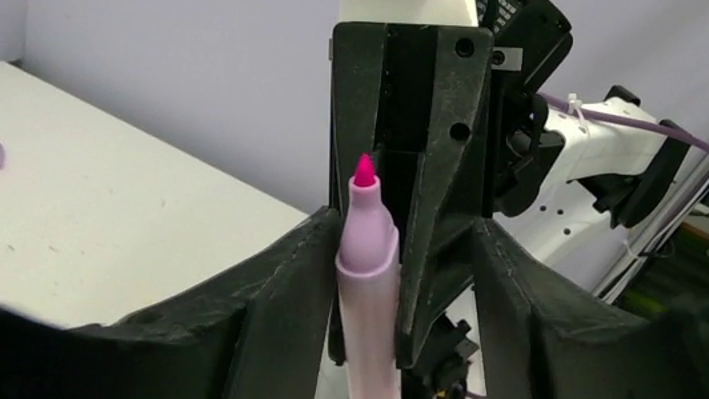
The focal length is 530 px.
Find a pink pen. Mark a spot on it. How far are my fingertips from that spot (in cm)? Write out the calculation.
Where the fingertips would meet: pixel (402, 226), depth ≈ 14.9 cm
Pink pen: pixel (368, 259), depth ≈ 13.1 cm
Ahead = object depth − fingertip depth = 13.1 − 14.9 = -1.8 cm
Right of the fingertips ≈ -0.8 cm
Down from the fingertips ≈ 0.6 cm
Distance = √(ahead² + right² + down²) = √((-1.8)² + (-0.8)² + 0.6²) = 2.1 cm
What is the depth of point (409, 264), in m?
0.160
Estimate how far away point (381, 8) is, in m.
0.217
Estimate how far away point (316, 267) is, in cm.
12.6
